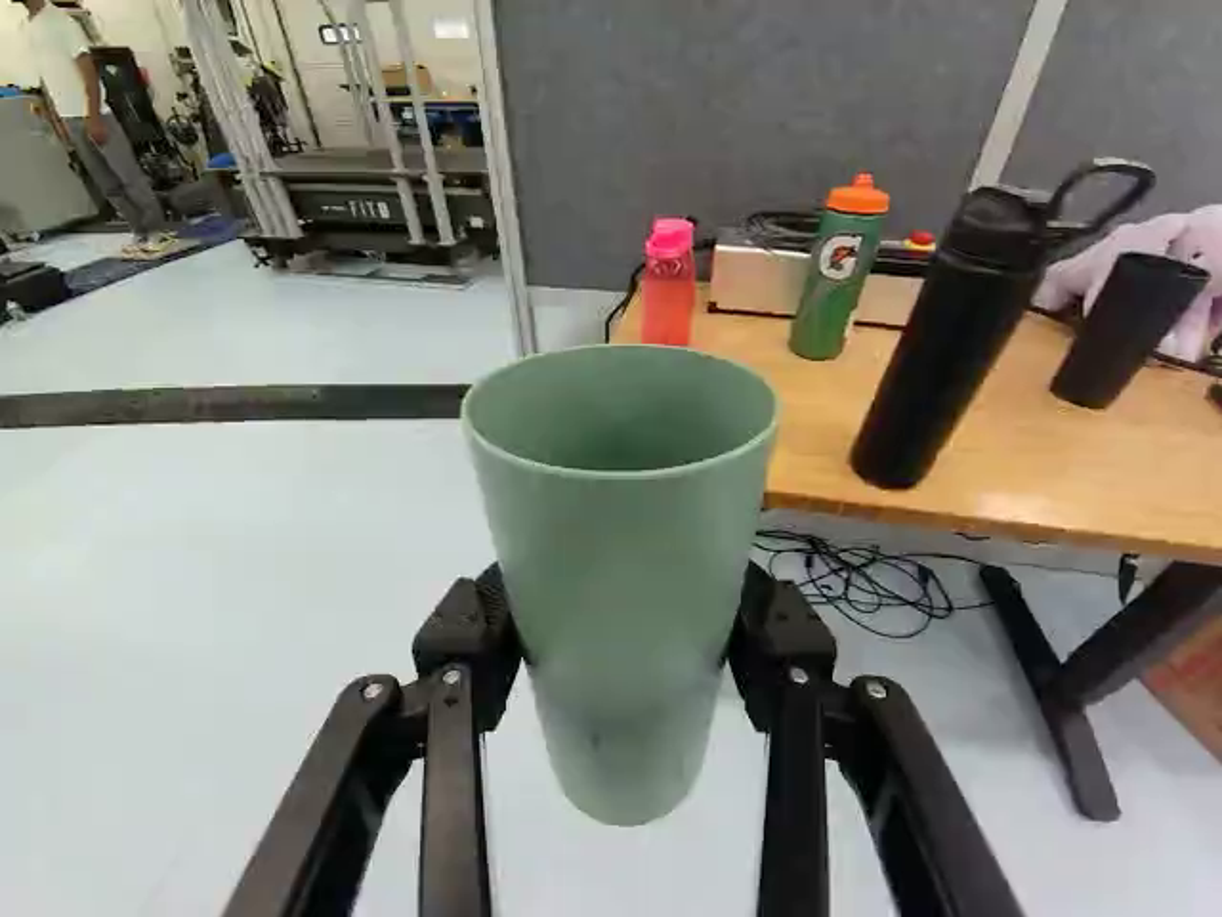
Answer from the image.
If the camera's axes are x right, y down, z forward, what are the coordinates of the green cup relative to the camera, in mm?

(-2, -7, 156)

